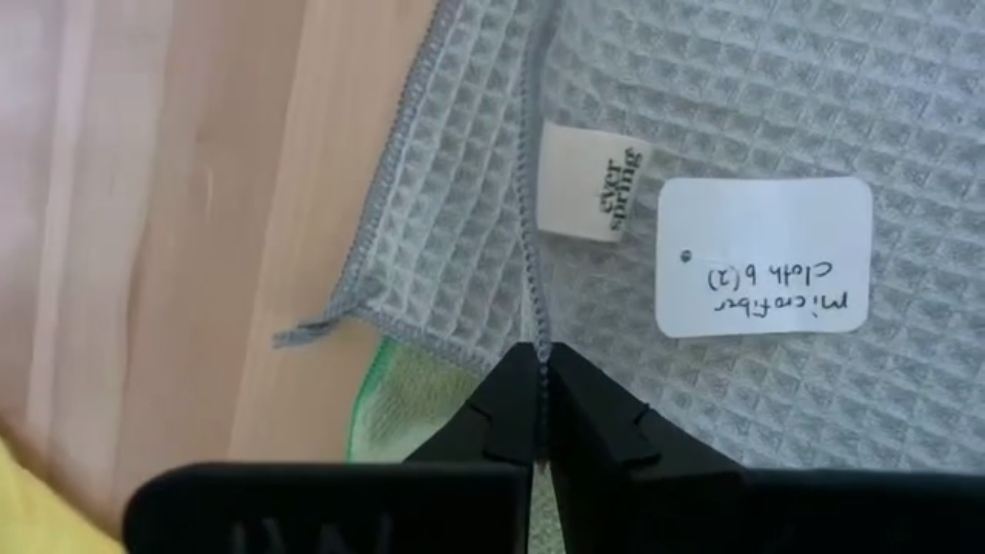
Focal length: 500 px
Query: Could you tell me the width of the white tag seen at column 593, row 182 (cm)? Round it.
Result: About 2 centimeters.
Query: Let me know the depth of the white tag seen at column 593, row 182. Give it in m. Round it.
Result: About 0.12 meters.
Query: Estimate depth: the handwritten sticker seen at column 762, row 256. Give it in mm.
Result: About 110 millimeters.
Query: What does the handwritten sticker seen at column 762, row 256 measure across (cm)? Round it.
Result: About 4 centimeters.
